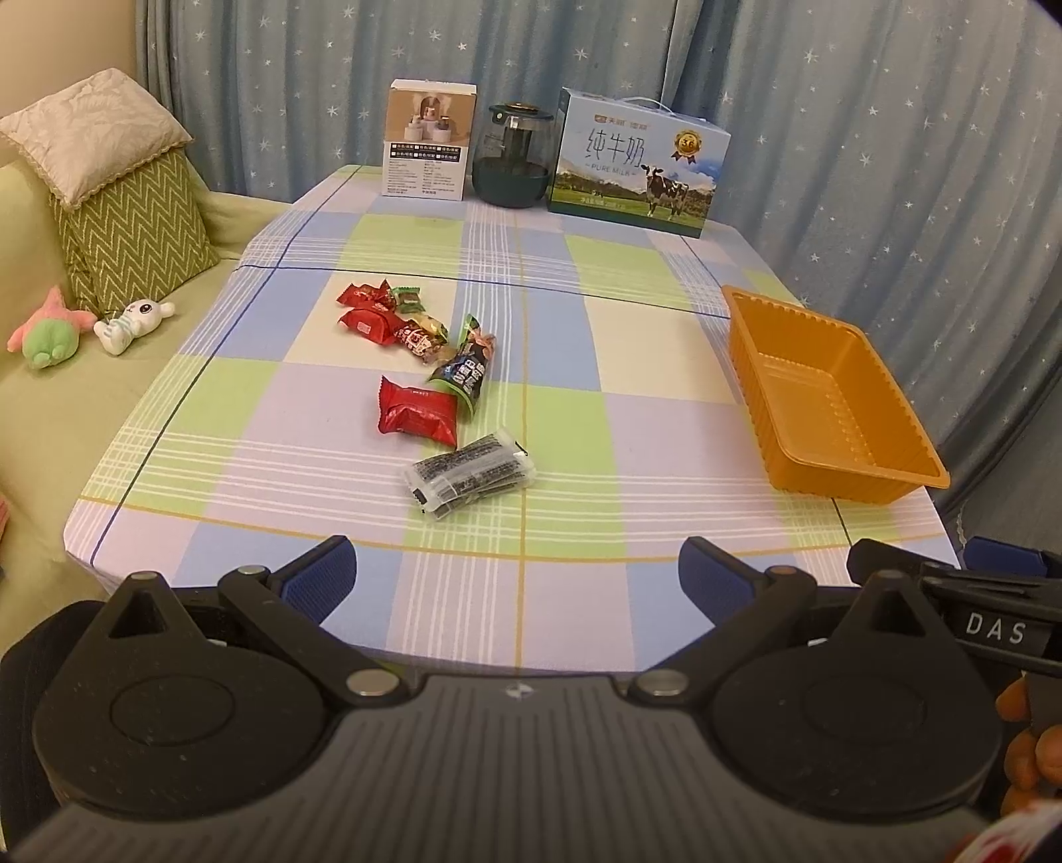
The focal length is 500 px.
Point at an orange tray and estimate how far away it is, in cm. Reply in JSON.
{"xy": [835, 423], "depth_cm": 48.3}
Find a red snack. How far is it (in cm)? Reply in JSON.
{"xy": [407, 409], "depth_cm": 36.3}
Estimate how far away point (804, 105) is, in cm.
72.5
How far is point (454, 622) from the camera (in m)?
0.281
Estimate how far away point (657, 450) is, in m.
0.413
